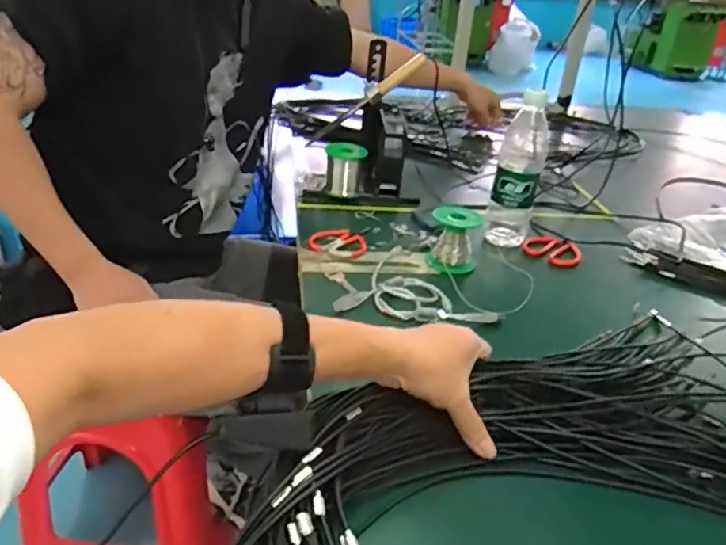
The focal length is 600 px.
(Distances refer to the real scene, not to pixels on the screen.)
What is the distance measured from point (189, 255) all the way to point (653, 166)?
105.3cm

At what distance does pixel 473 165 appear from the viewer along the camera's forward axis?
3.945 feet

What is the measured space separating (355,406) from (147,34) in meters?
0.60

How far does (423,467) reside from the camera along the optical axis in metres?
0.49

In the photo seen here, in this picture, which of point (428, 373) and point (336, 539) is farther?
point (428, 373)

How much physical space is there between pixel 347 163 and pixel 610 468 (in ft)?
1.99

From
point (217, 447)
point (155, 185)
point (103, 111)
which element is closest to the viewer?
point (103, 111)

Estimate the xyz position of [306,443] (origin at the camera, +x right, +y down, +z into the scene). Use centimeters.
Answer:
(-4.2, 12.7, 44.5)

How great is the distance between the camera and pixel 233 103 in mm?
1023

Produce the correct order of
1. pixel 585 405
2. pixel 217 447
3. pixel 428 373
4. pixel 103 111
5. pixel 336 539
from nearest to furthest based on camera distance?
pixel 336 539
pixel 428 373
pixel 585 405
pixel 103 111
pixel 217 447

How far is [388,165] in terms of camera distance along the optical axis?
98.5 cm

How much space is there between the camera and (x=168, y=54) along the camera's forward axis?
0.84 meters

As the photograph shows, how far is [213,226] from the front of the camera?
3.301ft

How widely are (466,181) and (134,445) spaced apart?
753 millimetres

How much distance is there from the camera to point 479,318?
689 mm

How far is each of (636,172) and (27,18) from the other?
1.21 metres

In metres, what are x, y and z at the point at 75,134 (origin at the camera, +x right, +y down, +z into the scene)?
(-0.403, -0.194, 0.837)

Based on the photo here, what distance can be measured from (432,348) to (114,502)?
3.761 ft

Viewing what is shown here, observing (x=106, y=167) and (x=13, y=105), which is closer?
(x=13, y=105)

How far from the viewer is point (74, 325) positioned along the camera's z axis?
13.70 inches

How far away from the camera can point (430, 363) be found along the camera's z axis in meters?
0.47

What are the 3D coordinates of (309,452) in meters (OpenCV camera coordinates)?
(-0.040, 0.132, 0.439)

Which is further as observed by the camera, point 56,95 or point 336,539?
point 56,95
